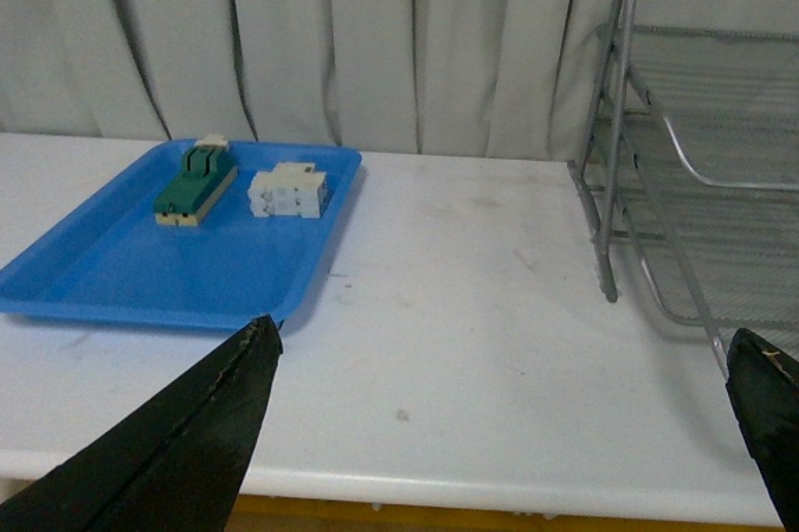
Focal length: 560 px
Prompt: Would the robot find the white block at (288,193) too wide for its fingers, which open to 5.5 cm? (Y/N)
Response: Y

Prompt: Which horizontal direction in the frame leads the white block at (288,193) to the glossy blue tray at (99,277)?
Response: left

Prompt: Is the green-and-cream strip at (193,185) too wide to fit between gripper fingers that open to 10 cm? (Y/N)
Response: N

